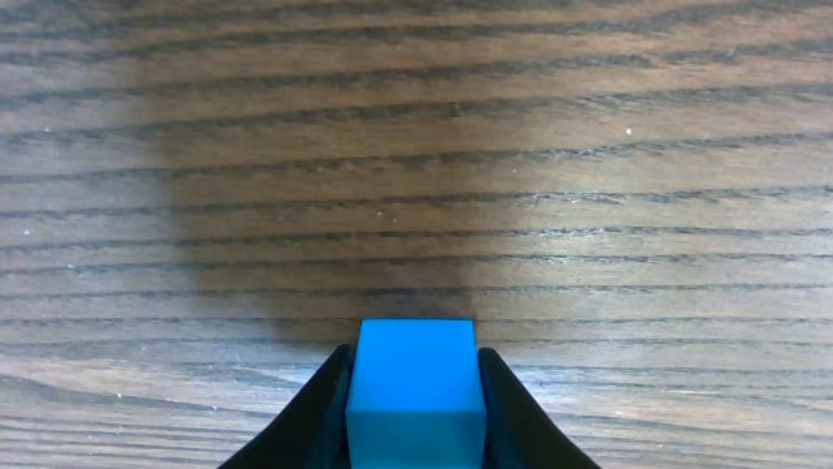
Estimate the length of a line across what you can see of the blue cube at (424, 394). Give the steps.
Actual span ≈ 2.5 cm
Edge pixels: (349, 394), (482, 394)
Span in pixels = 482 - 349 = 133 px
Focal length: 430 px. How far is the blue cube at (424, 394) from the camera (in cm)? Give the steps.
Distance from the camera = focal length · actual span / span in pixels = 430 · 2.5 / 133 = 8.1 cm
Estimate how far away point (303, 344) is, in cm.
10.4
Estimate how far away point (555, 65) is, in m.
0.077
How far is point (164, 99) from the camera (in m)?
0.081
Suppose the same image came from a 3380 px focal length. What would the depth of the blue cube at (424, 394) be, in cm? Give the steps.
Distance from the camera = focal length · actual span / span in pixels = 3380 · 2.5 / 133 = 63.5 cm
